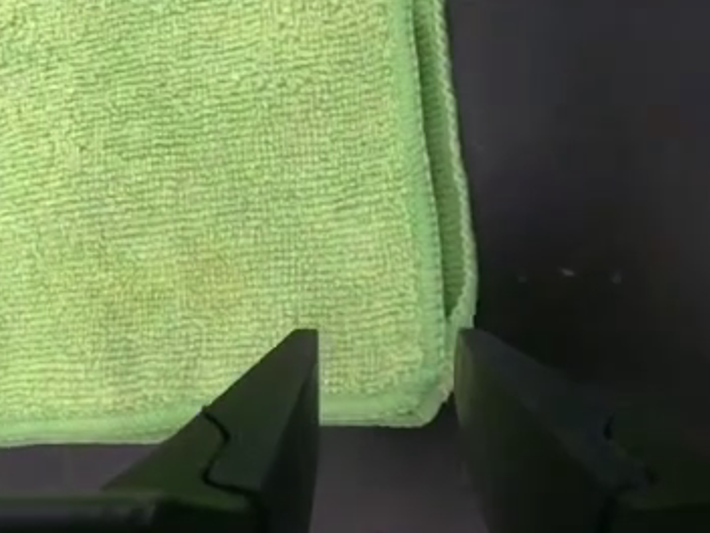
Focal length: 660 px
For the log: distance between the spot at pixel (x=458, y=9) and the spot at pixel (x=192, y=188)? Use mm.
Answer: 76
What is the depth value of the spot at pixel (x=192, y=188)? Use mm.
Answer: 159
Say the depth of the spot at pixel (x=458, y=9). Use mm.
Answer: 150
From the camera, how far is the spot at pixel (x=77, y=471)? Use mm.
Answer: 164
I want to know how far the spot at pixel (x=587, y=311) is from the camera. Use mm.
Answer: 144
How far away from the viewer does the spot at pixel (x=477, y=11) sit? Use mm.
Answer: 149
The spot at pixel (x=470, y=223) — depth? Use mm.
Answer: 149
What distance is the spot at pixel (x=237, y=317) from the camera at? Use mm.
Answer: 156
